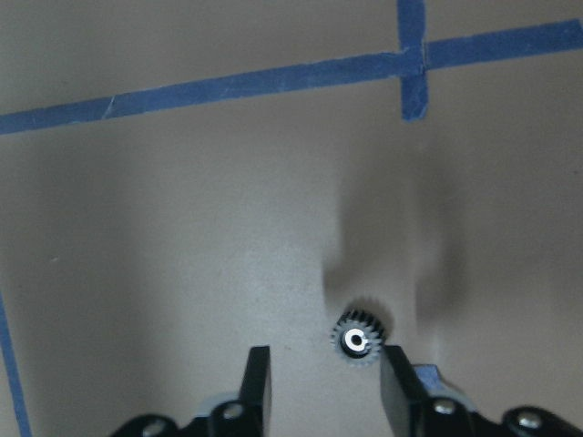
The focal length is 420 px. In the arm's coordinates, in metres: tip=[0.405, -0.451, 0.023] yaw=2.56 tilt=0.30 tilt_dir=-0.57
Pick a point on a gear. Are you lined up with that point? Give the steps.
Gear: pixel (357, 339)
Where the gripper would land: (338, 343)
Offset right in the picture ≈ 0.008 m
Offset up in the picture ≈ 0.003 m
Picture right, in the arm's axes = (cos(yaw), sin(yaw)) = (cos(2.56), sin(2.56)) = (-0.836, 0.549)
Picture up, in the arm's axes = (-sin(yaw), cos(yaw)) = (-0.549, -0.836)
Move = offset right × picture right + offset up × picture up = 0.008 × (-0.836, 0.549) + 0.003 × (-0.549, -0.836) = (-0.008, 0.002) m
Goal = tip + move = (0.405, -0.451) + (-0.008, 0.002) = (0.397, -0.449) m
Length of the move = √((-0.008)² + 0.002²) = 0.008 m
Lined up (within 0.02 m)? 0.008 < 0.02, so yes
